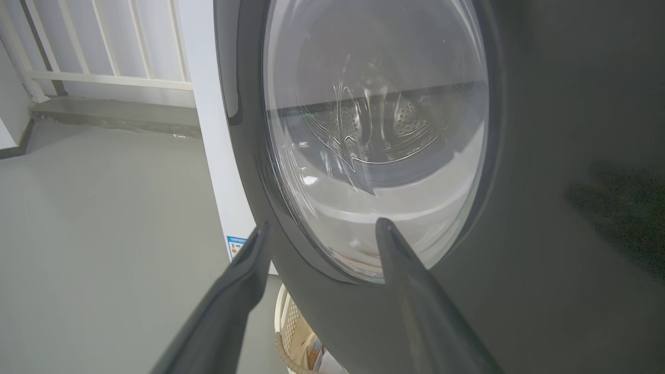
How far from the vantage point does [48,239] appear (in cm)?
65.6

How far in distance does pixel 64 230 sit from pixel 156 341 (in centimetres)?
48.7

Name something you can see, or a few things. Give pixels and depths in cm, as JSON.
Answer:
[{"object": "white railing", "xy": [104, 41], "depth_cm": 112.6}]

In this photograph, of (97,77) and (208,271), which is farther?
(97,77)

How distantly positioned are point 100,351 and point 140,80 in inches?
47.98

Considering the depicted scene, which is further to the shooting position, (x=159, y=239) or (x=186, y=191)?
(x=186, y=191)

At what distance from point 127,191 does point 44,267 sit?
1.069ft

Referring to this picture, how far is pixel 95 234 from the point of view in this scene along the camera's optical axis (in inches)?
27.13

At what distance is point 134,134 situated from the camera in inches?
48.33

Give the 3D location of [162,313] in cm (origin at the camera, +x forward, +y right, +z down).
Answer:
(52.5, -35.2, 27.4)

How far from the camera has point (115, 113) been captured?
1.254 m

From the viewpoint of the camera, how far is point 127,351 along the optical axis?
458mm

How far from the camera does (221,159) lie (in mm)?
452

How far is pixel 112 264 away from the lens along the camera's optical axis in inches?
24.20

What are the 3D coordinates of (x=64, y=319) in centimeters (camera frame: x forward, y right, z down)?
(48.9, -53.9, 27.7)

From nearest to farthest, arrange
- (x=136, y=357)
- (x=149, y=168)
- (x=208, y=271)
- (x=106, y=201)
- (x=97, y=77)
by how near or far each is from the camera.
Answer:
(x=136, y=357), (x=208, y=271), (x=106, y=201), (x=149, y=168), (x=97, y=77)

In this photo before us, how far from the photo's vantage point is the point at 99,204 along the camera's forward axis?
792 millimetres

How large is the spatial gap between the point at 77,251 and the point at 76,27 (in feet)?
3.724
